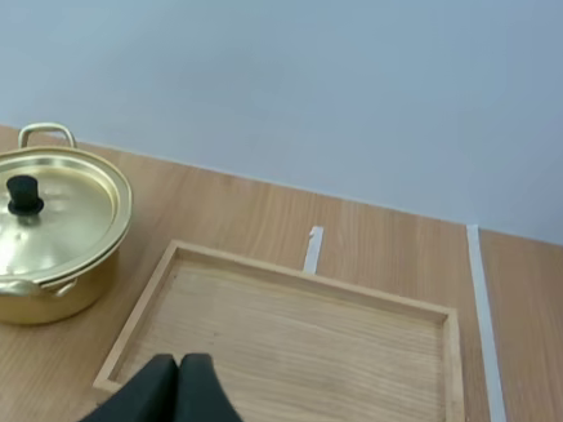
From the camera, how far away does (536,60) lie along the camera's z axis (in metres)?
0.45

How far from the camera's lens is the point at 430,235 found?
1.786 ft

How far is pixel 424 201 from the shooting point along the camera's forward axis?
1.833 ft

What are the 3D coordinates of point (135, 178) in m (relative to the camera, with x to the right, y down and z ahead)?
(-0.164, -0.036, 0.554)

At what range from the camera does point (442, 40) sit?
0.45m

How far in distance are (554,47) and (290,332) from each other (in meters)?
0.32

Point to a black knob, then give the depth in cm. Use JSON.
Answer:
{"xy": [22, 195], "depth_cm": 37.1}

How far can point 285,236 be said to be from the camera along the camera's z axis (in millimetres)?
515

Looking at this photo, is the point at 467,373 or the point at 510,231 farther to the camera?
the point at 510,231

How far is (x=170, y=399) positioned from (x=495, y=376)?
1.286 feet

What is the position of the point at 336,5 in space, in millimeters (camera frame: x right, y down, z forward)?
(47, -177, 446)

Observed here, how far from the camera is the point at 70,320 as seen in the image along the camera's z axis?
399 millimetres

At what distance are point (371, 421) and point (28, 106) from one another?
0.51 m

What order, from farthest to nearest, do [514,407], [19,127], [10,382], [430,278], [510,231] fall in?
[19,127]
[510,231]
[430,278]
[514,407]
[10,382]

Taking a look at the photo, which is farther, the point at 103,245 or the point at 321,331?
the point at 321,331

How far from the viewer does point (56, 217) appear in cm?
38.5

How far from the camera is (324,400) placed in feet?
1.21

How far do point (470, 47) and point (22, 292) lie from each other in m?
0.41
